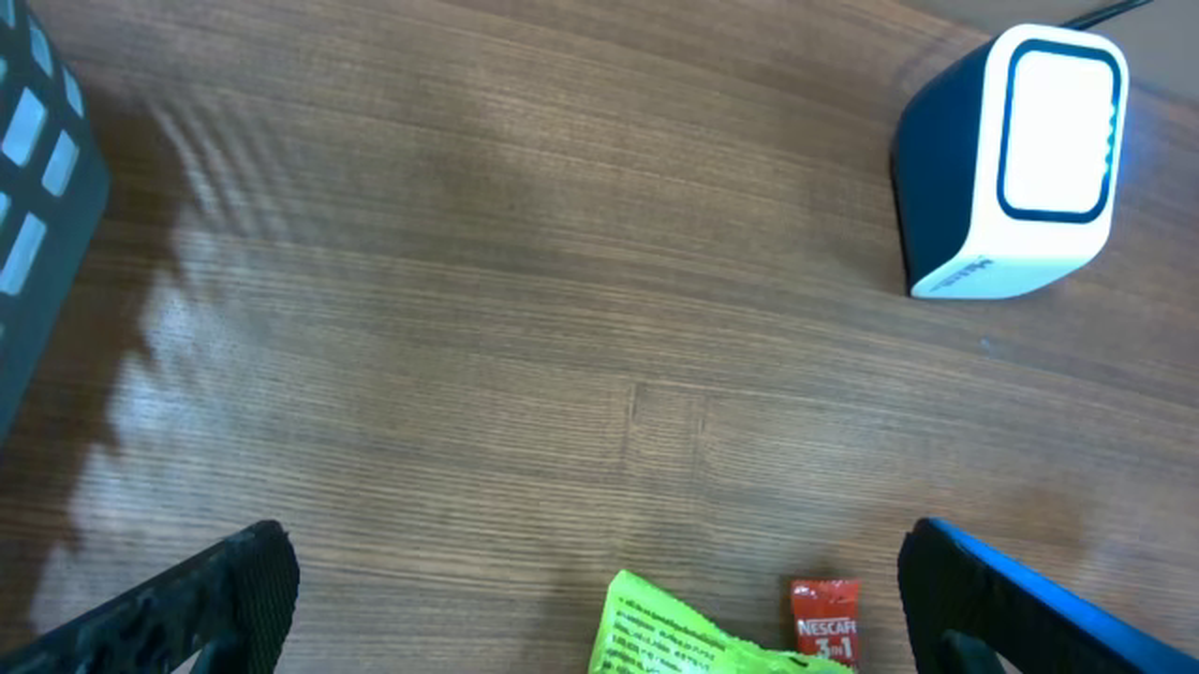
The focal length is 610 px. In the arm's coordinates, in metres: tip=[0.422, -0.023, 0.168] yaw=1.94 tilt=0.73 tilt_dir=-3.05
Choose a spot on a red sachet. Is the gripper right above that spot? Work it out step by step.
Red sachet: at (821, 600)
Going straight down, the gripper lands at: (498, 511)
Offset right in the image ≈ 0.154 m
Offset up in the image ≈ -0.042 m
Image right, in the arm's axes = (cos(yaw), sin(yaw)) = (cos(1.94), sin(1.94)) = (-0.361, 0.933)
Image up, in the arm's axes = (-sin(yaw), cos(yaw)) = (-0.933, -0.361)
Move = offset right * image right + offset up * image up = 0.154 * (-0.361, 0.933) + (-0.042) * (-0.933, -0.361) = (-0.016, 0.159) m
Target = tip + move = (0.422, -0.023) + (-0.016, 0.159) = (0.406, 0.136) m
Length of the move = sqrt((-0.016)^2 + 0.159^2) = 0.160 m
Lined up (within 0.02 m)? 0.160 >= 0.02, so no
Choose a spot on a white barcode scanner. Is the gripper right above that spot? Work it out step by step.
White barcode scanner: at (1005, 150)
Going straight down, the gripper lands at: (498, 511)
Offset right in the image ≈ 0.227 m
Offset up in the image ≈ 0.169 m
Image right, in the arm's axes = (cos(yaw), sin(yaw)) = (cos(1.94), sin(1.94)) = (-0.361, 0.933)
Image up, in the arm's axes = (-sin(yaw), cos(yaw)) = (-0.933, -0.361)
Move = offset right * image right + offset up * image up = 0.227 * (-0.361, 0.933) + 0.169 * (-0.933, -0.361) = (-0.240, 0.151) m
Target = tip + move = (0.422, -0.023) + (-0.240, 0.151) = (0.182, 0.128) m
Length of the move = sqrt((-0.240)^2 + 0.151^2) = 0.284 m
Lined up (within 0.02 m)? 0.284 >= 0.02, so no
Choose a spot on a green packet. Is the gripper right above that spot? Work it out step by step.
Green packet: at (656, 637)
Going straight down, the gripper lands at: (498, 511)
Offset right in the image ≈ 0.064 m
Offset up in the image ≈ -0.049 m
Image right, in the arm's axes = (cos(yaw), sin(yaw)) = (cos(1.94), sin(1.94)) = (-0.361, 0.933)
Image up, in the arm's axes = (-sin(yaw), cos(yaw)) = (-0.933, -0.361)
Move = offset right * image right + offset up * image up = 0.064 * (-0.361, 0.933) + (-0.049) * (-0.933, -0.361) = (0.023, 0.077) m
Target = tip + move = (0.422, -0.023) + (0.023, 0.077) = (0.445, 0.054) m
Length of the move = sqrt(0.023^2 + 0.077^2) = 0.080 m
Lined up (within 0.02 m)? 0.080 >= 0.02, so no
